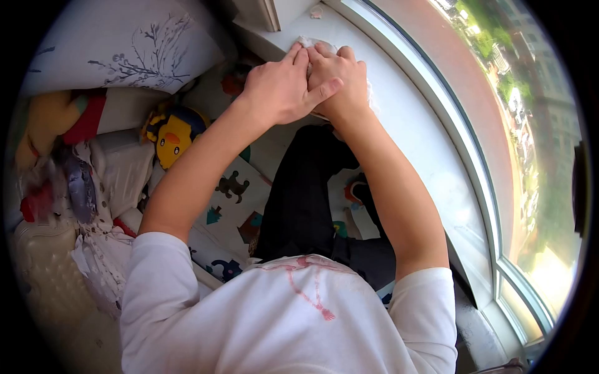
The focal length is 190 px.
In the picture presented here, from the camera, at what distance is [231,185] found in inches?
38.47

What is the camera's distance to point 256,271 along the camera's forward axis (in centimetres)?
26.6

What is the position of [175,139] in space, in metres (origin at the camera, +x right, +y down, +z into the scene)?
(-0.532, -0.224, 0.696)

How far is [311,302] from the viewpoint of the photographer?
217mm

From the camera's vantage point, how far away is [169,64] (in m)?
0.219

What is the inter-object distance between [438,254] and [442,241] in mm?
19

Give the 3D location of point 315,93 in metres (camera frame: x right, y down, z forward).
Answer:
(0.023, -0.120, 0.215)

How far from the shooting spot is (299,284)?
0.240 metres

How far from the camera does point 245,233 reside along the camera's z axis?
3.517 ft

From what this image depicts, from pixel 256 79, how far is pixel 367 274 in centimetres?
52.3

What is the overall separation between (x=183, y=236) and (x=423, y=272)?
32.2 centimetres

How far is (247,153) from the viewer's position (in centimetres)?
92.7

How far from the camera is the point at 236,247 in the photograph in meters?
1.120

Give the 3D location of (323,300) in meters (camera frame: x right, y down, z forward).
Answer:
(0.037, 0.148, 0.224)

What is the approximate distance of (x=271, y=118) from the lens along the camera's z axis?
0.721 ft
